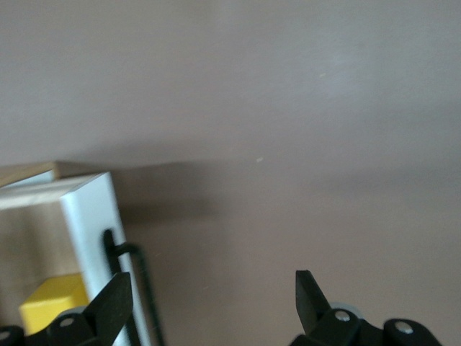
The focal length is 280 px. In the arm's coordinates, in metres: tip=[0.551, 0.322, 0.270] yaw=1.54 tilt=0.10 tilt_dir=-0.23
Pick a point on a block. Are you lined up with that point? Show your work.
Block: pixel (51, 306)
Going straight down, the gripper lands at: (226, 174)
Offset right in the picture ≈ -0.177 m
Offset up in the picture ≈ -0.096 m
Picture right, in the arm's axes = (cos(yaw), sin(yaw)) = (cos(1.54), sin(1.54)) = (0.031, 1.000)
Picture up, in the arm's axes = (-sin(yaw), cos(yaw)) = (-1.000, 0.031)
Move = offset right × picture right + offset up × picture up = -0.177 × (0.031, 1.000) + (-0.096) × (-1.000, 0.031) = (0.091, -0.180) m
Target = tip + move = (0.551, 0.322) + (0.091, -0.180) = (0.642, 0.142) m
Distance to move = √(0.091² + (-0.180)²) = 0.202 m
Lined up (within 0.02 m)? 0.202 ≥ 0.02, so no
